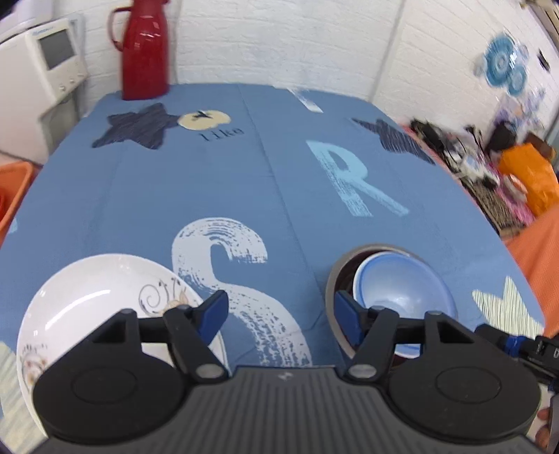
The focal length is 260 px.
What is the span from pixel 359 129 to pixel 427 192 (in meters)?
0.24

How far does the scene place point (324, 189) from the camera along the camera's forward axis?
384mm

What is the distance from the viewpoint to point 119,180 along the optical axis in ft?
1.03

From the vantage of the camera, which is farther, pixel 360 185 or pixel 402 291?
pixel 360 185

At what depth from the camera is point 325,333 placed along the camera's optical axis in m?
0.23

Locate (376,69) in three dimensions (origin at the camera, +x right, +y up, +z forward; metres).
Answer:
(0.308, 0.570, 0.745)

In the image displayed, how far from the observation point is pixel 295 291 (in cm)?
26.1

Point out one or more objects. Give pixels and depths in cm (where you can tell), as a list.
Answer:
- cluttered bench [489,164]
- light blue bowl [402,290]: 24.3 cm
- orange bin [14,189]
- blue tablecloth [245,168]: 38.4 cm
- steel bowl [335,279]: 22.4 cm
- white plate [98,300]: 17.8 cm

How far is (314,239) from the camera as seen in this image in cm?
31.3

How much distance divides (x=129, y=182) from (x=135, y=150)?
3.58 inches

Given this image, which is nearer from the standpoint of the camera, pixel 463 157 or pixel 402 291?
pixel 402 291

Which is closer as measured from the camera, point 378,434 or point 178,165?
point 378,434

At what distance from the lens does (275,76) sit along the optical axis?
0.70m

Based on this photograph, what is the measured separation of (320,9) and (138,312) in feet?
2.77

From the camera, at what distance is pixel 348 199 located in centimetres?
38.2

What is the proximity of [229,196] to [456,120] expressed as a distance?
1.21 m

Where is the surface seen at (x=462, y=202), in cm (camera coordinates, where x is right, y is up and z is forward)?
(37.5, 6.4, 47.0)

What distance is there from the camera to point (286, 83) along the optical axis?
0.73 meters
